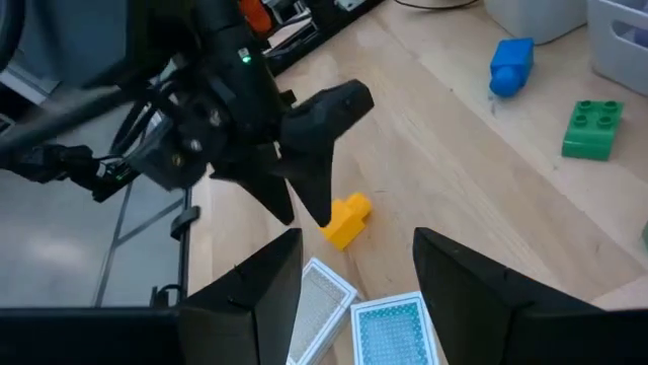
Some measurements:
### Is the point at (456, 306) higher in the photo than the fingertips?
no

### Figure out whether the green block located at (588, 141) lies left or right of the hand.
right

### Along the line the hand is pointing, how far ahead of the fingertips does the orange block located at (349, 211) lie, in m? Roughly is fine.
0.20 meters

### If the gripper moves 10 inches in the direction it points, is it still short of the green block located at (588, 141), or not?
no

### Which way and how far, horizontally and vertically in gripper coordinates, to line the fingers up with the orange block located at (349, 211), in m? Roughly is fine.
0.01 meters right / 0.09 meters down

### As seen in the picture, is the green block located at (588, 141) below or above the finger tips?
above

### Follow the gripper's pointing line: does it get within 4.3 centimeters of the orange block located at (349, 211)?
no

